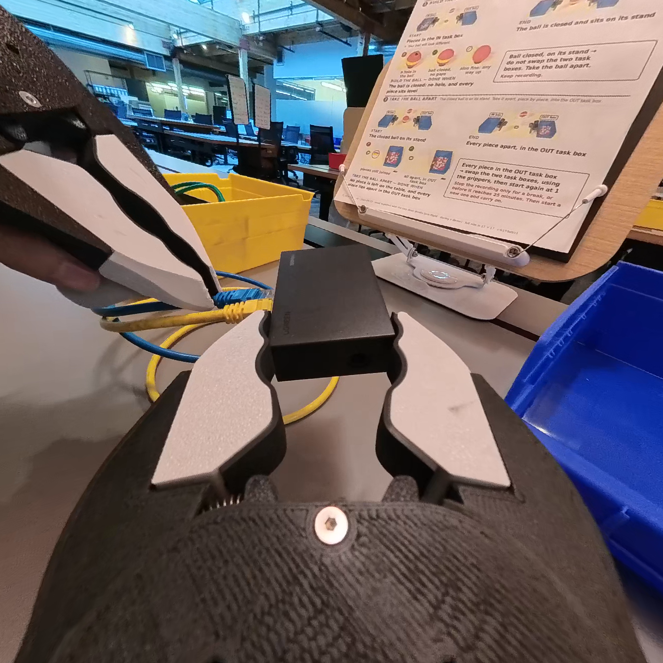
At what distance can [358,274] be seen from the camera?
14.6cm

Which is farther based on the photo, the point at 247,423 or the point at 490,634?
the point at 247,423

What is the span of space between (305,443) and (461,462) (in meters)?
0.149

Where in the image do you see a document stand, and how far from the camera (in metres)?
[444,279], 0.452 metres

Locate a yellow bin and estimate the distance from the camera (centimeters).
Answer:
(247, 219), 37.6 centimeters

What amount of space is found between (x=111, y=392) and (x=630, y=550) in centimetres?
33.1

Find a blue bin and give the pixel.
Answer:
(592,405)

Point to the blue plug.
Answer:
[238,296]

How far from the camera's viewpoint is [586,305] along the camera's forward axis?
0.230 meters

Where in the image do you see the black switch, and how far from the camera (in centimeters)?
(328,305), 12.8 centimeters

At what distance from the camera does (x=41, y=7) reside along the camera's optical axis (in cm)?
450.5

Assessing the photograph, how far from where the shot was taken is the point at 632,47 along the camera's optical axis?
26.1 centimetres

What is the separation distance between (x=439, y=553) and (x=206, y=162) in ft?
14.684

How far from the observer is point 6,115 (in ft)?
0.323

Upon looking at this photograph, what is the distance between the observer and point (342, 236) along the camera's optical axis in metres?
0.639

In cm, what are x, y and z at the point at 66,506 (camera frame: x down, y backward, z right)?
(9.4, -15.0, -14.3)

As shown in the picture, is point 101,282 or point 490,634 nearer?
point 490,634

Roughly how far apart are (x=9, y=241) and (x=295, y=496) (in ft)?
0.591

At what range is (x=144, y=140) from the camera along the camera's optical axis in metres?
4.135

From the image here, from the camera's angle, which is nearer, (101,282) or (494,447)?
(494,447)

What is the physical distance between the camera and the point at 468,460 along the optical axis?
6.5 centimetres

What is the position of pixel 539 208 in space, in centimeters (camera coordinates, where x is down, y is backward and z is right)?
(-12.8, -28.8, 21.6)
